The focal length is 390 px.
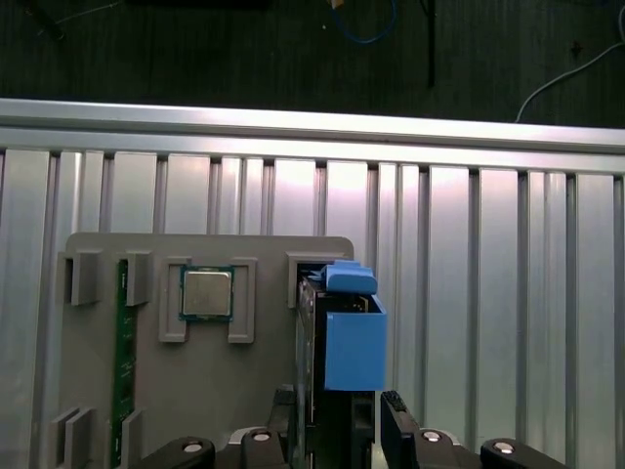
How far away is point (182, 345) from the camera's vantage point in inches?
10.70

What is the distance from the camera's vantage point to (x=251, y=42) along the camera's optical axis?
3.626 ft

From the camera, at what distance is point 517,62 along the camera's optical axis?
116.3cm

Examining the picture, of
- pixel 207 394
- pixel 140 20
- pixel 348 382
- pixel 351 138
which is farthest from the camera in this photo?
pixel 140 20

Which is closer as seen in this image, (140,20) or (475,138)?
(475,138)

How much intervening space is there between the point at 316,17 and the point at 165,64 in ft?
1.51

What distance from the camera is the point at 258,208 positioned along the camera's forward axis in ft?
0.94

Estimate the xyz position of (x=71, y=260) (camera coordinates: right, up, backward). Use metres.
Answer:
(-0.159, -0.014, -0.253)

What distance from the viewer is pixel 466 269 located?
29.4cm

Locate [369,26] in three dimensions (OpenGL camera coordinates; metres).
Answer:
(0.168, 0.626, -1.133)

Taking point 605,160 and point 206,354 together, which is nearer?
point 206,354

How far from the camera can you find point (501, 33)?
116.5 cm

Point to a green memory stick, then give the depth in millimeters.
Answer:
(121,352), 251 millimeters

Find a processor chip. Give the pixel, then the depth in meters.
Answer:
[207,292], 0.262 meters

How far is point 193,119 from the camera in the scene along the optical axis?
0.939 ft

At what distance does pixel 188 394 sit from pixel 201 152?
174mm

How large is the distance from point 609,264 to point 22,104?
46.0 cm

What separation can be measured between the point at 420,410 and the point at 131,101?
110.7 cm

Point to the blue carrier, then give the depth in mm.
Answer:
[352, 343], 128 mm

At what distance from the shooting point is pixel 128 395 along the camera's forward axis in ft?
0.85
